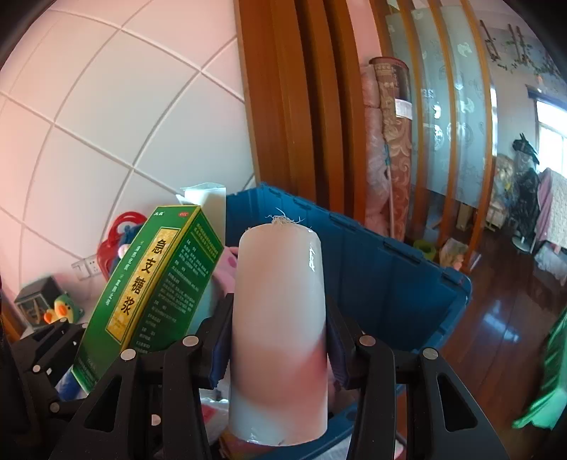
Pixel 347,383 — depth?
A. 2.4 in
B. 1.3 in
A
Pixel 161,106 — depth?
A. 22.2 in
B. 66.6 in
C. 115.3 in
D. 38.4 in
A
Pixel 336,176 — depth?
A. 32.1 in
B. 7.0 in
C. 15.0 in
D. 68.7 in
A
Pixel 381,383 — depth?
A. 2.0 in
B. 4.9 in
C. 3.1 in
A
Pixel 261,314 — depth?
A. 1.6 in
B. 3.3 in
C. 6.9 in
B
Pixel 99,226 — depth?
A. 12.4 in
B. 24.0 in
B
